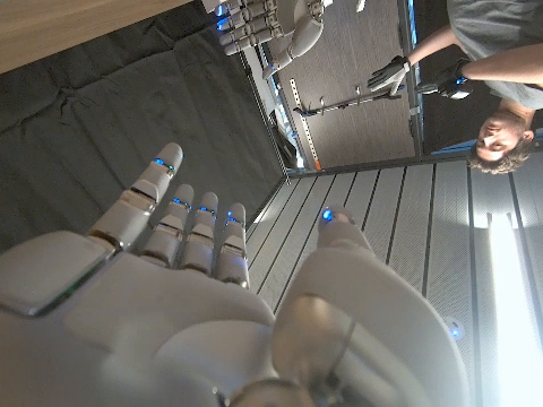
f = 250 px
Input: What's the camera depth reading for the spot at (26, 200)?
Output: Looks like 0.53 m.
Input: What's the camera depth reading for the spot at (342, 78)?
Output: Looks like 2.11 m.
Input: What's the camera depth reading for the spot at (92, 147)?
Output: Looks like 0.64 m.
